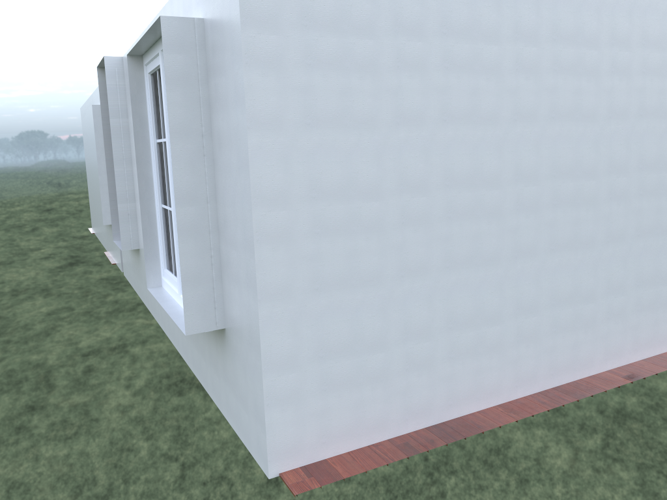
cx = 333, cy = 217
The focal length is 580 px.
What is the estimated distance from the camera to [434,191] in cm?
362

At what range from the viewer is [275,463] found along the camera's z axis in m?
3.29

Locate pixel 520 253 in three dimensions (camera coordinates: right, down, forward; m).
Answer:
(1.30, 0.25, 4.00)

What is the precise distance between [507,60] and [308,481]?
2868 millimetres

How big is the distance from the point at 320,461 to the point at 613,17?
368 cm

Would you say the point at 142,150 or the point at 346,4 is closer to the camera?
the point at 346,4

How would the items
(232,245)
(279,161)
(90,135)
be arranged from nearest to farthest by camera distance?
(279,161)
(232,245)
(90,135)

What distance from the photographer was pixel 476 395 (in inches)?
155

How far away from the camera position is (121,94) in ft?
22.5

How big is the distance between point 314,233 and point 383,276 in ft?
1.79

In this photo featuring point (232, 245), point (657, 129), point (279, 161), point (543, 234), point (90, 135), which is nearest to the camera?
point (279, 161)

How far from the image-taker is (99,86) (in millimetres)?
7613

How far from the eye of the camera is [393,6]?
3.36 m

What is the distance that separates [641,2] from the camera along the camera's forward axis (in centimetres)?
431

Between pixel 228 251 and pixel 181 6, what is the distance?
1.80 m

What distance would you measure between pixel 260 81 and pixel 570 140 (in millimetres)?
2340

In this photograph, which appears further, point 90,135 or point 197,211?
point 90,135

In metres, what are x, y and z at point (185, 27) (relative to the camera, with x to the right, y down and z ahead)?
(-0.90, -1.16, 3.52)

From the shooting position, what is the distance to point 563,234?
13.7 feet

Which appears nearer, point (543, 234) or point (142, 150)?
point (543, 234)

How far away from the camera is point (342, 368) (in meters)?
3.44

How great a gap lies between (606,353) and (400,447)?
2015mm

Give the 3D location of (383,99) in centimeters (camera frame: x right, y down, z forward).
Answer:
(30, -69, 339)
